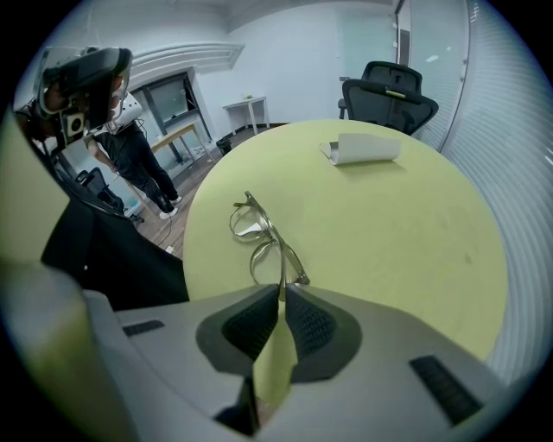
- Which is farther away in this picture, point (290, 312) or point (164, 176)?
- Point (164, 176)
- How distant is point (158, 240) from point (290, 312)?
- ~172.1 centimetres
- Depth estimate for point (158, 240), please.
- ~114.2 centimetres
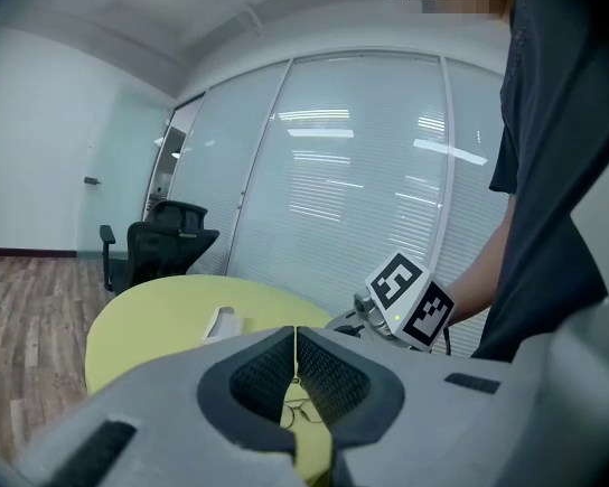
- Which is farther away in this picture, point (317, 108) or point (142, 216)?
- Point (142, 216)
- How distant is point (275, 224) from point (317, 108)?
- ~78.2 centimetres
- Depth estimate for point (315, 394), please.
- ~7.9 centimetres
